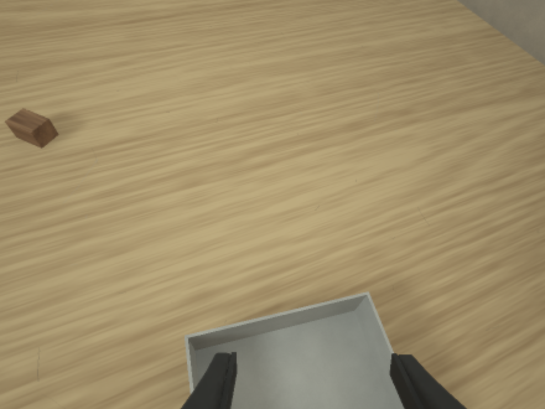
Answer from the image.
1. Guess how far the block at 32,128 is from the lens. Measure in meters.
0.368 meters or so.
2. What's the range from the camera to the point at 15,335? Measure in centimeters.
27.3 centimeters.
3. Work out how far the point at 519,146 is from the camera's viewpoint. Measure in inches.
Somewhere near 17.1 inches.
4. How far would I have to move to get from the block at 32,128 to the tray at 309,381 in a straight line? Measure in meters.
Approximately 0.365 meters.
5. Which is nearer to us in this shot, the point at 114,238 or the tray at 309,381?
The tray at 309,381 is in front.
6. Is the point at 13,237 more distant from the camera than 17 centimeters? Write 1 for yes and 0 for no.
1
